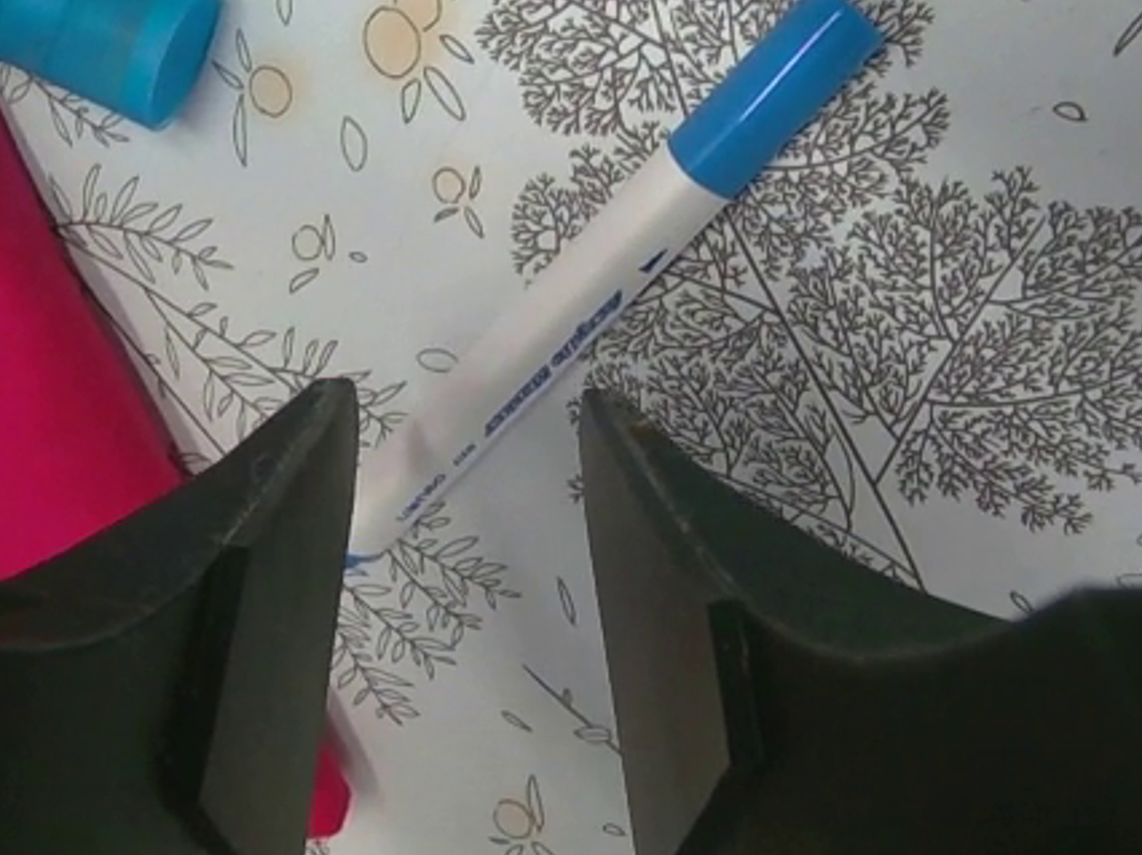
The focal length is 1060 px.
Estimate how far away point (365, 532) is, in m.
0.19
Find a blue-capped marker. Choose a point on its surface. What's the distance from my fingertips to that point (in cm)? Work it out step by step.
Where the fingertips would meet: at (467, 405), depth ≈ 14.9 cm
Blue-capped marker: at (776, 92), depth ≈ 13.9 cm
Forward = object depth - fingertip depth = 13.9 - 14.9 = -1.0 cm
Right of the fingertips ≈ 4.1 cm
Down from the fingertips ≈ -4.2 cm
Straight-line distance = √(forward² + right² + down²) = √((-1.0)² + 4.1² + (-4.2)²) = 6.0 cm
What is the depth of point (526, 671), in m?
0.18
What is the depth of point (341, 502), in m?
0.13
